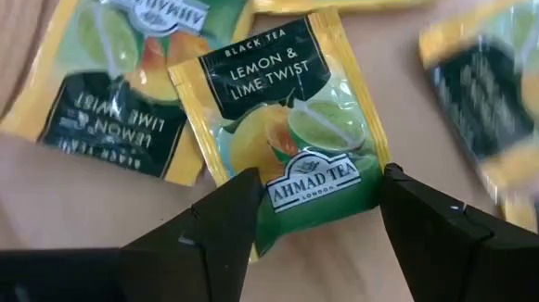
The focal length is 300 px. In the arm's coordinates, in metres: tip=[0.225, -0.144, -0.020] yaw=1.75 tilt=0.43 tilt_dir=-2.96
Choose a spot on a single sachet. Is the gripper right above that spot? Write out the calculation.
Single sachet: pixel (283, 155)
Going straight down, the gripper lands at: (324, 184)
Error right in the image ≈ -0.015 m
Error up in the image ≈ 0.011 m
Image right, in the arm's axes = (cos(yaw), sin(yaw)) = (cos(1.75), sin(1.75)) = (-0.178, 0.984)
Image up, in the arm's axes = (-sin(yaw), cos(yaw)) = (-0.984, -0.178)
Move = error right × image right + error up × image up = -0.015 × (-0.178, 0.984) + 0.011 × (-0.984, -0.178) = (-0.008, -0.017) m
Target = tip + move = (0.225, -0.144) + (-0.008, -0.017) = (0.217, -0.161) m
Length of the move = √((-0.008)² + (-0.017)²) = 0.019 m
Lined up (within 0.02 m)? 0.019 < 0.02, so yes
